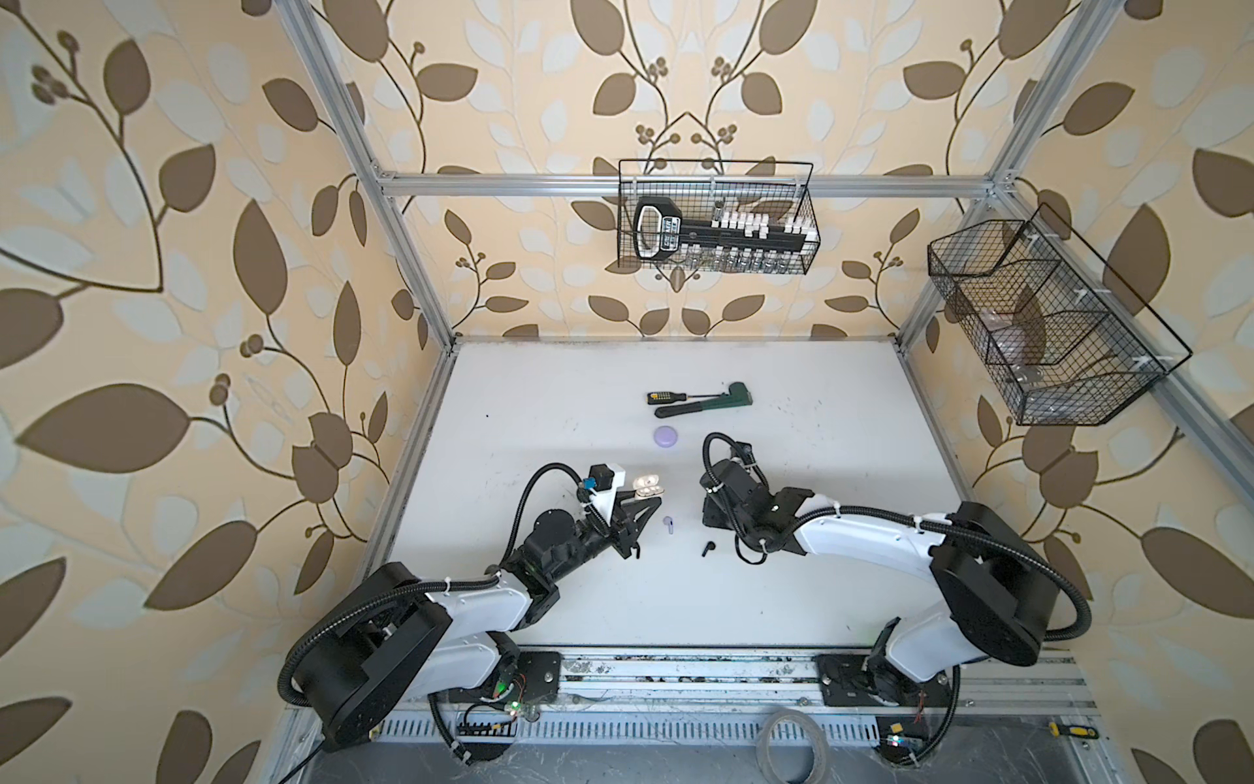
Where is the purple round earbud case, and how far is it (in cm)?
(665, 436), 104.0 cm
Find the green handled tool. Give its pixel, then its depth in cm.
(674, 404), 109.1 cm
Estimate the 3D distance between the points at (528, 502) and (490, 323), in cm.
62.1
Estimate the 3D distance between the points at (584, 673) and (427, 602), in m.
0.387
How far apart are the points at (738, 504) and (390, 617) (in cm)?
43.6
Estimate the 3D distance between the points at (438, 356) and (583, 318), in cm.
40.2
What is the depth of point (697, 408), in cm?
108.4
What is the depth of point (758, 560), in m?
0.725
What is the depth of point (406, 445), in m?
1.092
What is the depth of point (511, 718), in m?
0.721
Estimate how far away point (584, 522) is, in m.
0.721
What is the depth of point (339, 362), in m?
0.858
